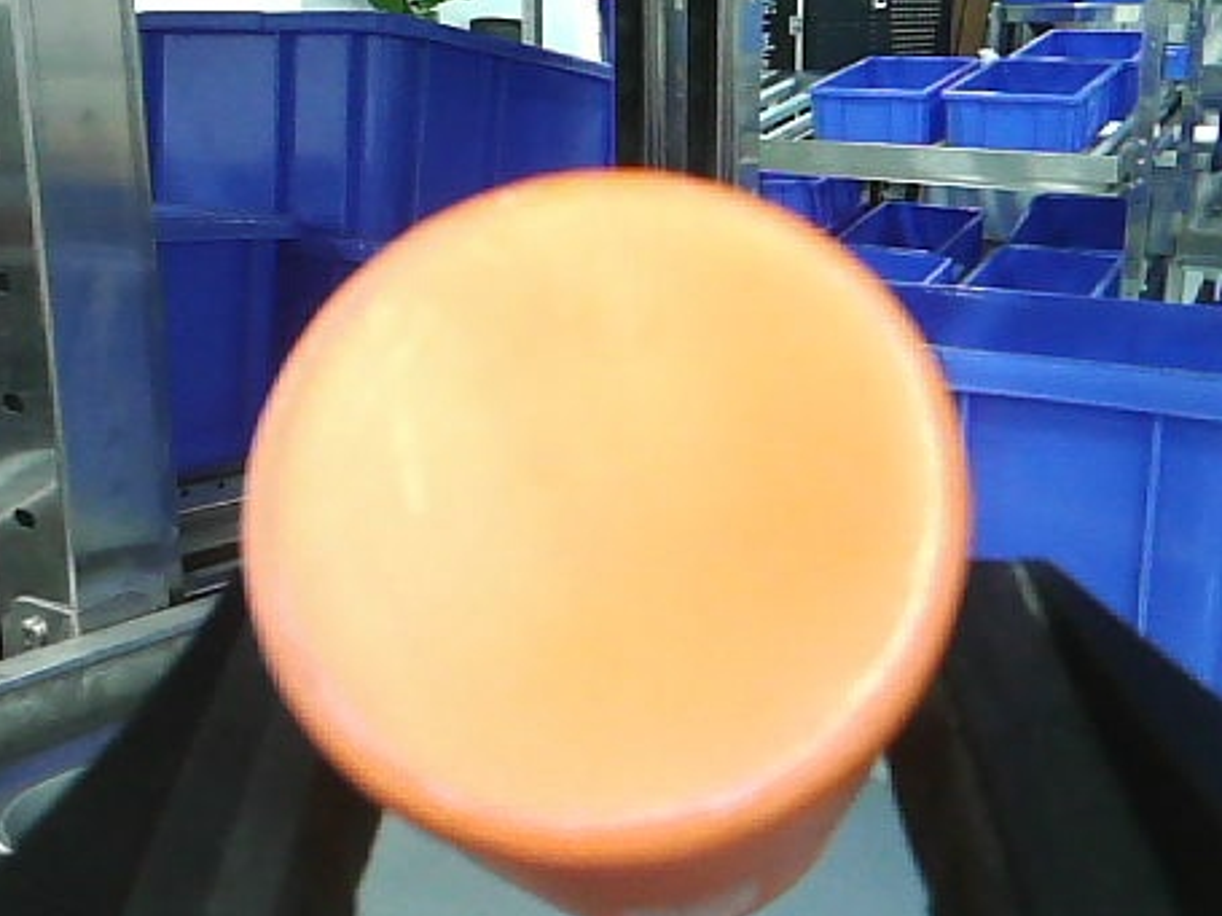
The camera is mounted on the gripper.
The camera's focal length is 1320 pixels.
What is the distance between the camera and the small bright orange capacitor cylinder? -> about 3 in
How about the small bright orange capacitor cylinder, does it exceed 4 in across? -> no
